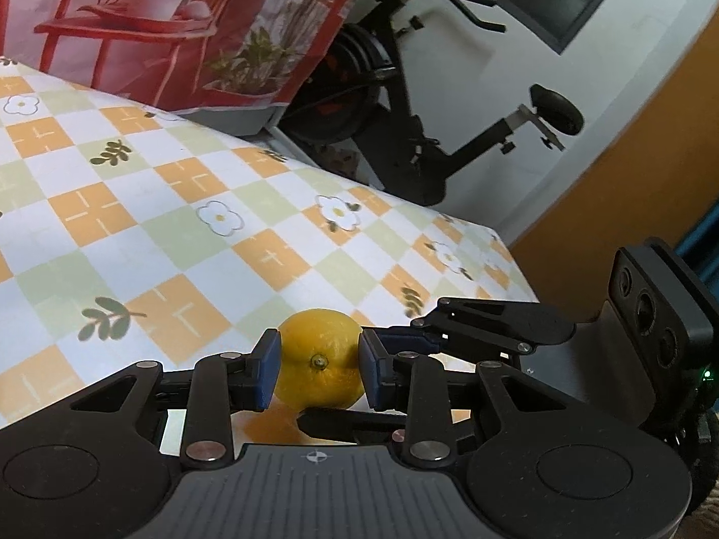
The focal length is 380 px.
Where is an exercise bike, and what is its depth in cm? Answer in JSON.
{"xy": [338, 106], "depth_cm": 132.3}
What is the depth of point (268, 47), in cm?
97.9
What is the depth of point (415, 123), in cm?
109.4
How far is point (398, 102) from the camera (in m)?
1.217
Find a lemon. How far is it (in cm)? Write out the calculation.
Position in the image: (320, 340)
Edges: (316, 308), (319, 406)
Apparent size = √((319 - 316)² + (406 - 308)²) = 98 px
True size ≈ 4.4 cm
Depth = focal length · true size / apparent size = 380 · 4.4 / 98 = 17.1 cm
